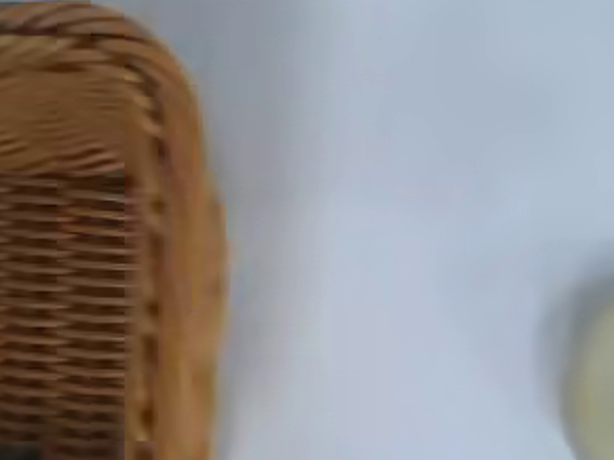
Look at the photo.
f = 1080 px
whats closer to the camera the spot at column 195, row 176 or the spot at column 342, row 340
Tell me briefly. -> The spot at column 195, row 176, it seems.
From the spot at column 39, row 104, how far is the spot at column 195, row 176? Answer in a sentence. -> My estimate is 0.054 m.
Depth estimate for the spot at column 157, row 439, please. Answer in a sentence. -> It's about 0.247 m away.
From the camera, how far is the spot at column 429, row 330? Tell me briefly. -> Estimated at 0.308 m.
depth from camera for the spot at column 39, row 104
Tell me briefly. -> Estimated at 0.281 m.
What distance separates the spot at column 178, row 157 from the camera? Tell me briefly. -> Estimated at 0.250 m.
